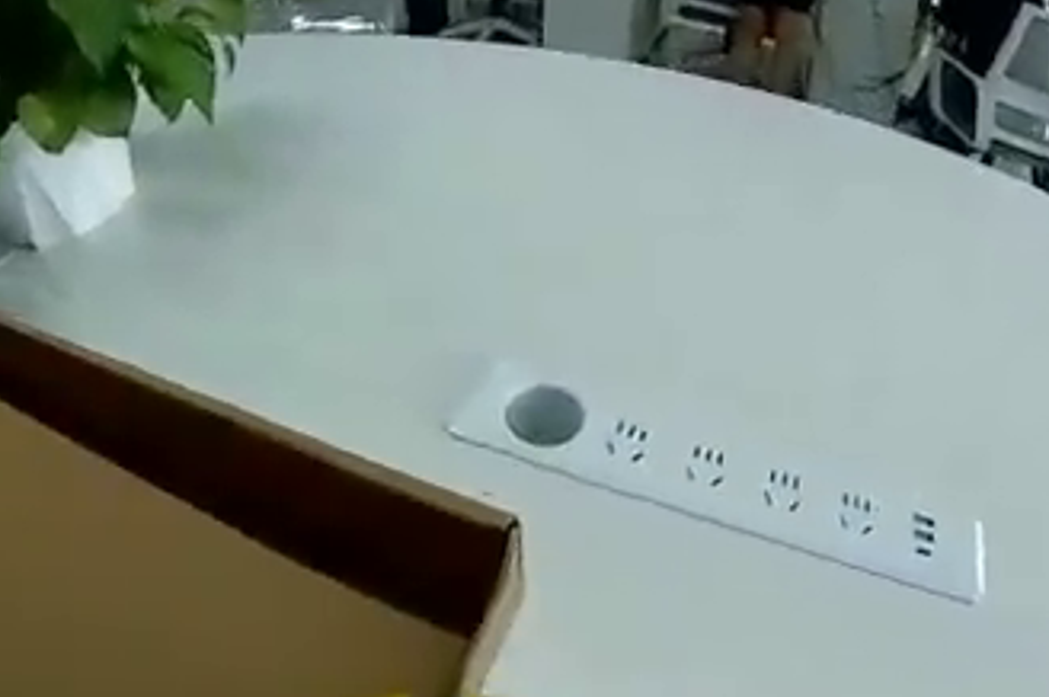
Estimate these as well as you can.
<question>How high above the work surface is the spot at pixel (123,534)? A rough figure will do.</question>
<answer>About 108 mm.</answer>
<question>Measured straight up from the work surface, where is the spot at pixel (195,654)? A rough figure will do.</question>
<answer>About 106 mm.</answer>
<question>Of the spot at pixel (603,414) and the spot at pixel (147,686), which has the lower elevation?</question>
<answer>The spot at pixel (603,414).</answer>
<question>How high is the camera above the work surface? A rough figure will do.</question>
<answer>About 260 mm.</answer>
